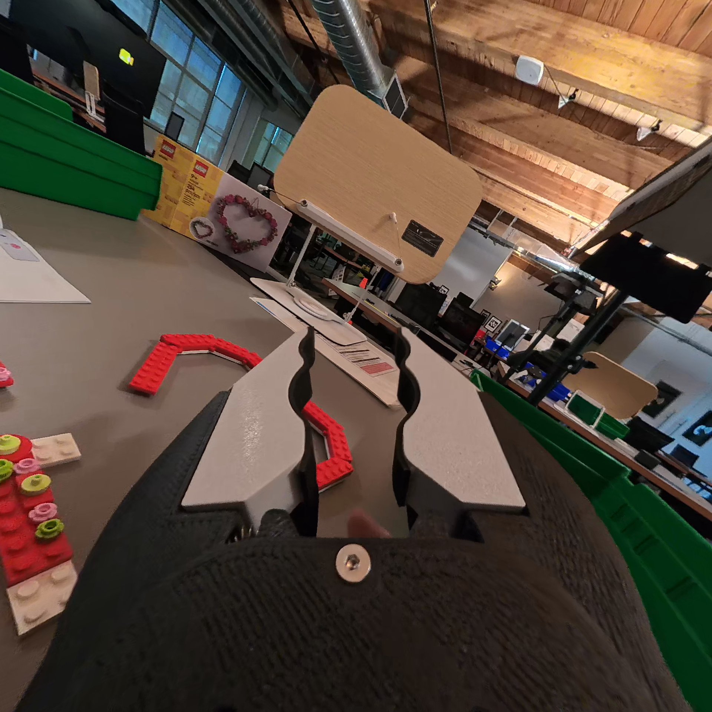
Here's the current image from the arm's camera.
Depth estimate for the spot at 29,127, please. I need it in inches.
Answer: 13.1
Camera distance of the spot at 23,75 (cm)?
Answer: 228.4
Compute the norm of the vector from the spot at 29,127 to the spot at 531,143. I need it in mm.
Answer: 4929
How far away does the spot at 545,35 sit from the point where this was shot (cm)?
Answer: 261.7
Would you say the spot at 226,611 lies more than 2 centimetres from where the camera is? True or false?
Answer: True
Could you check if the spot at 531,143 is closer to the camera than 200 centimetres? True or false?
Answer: False
